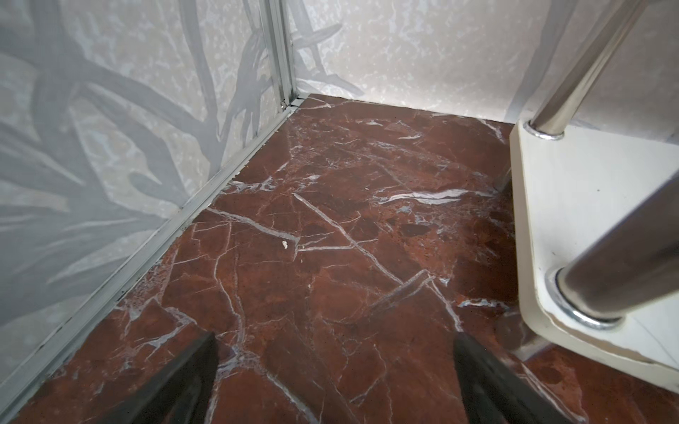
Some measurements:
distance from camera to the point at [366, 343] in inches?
6in.
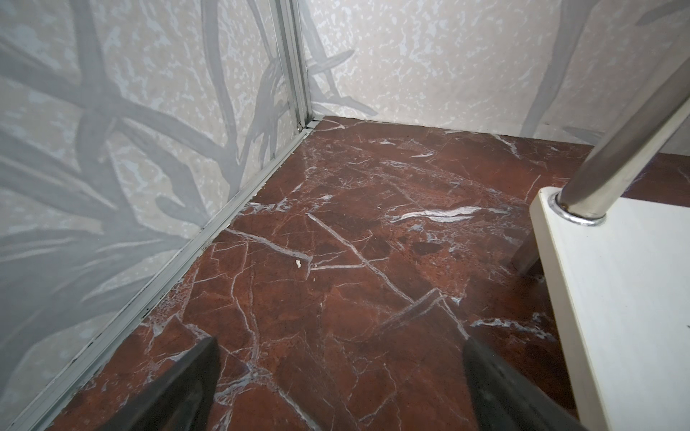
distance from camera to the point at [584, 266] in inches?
5in.
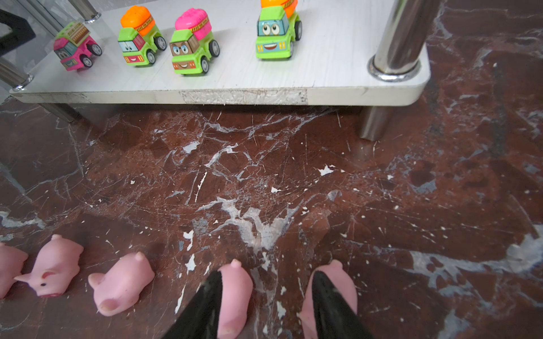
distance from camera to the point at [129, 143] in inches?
10in.
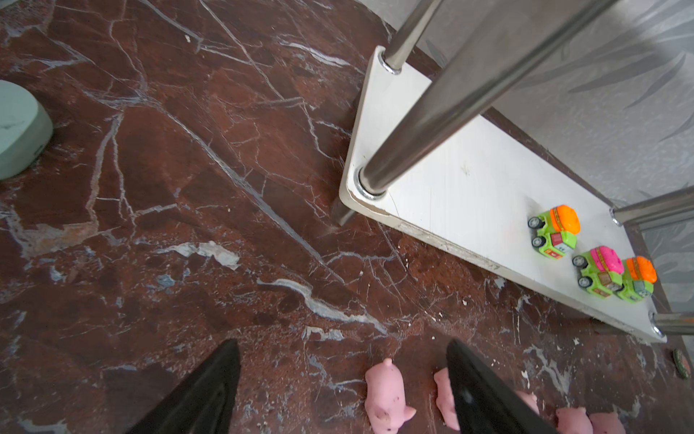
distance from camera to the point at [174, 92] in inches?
9in.
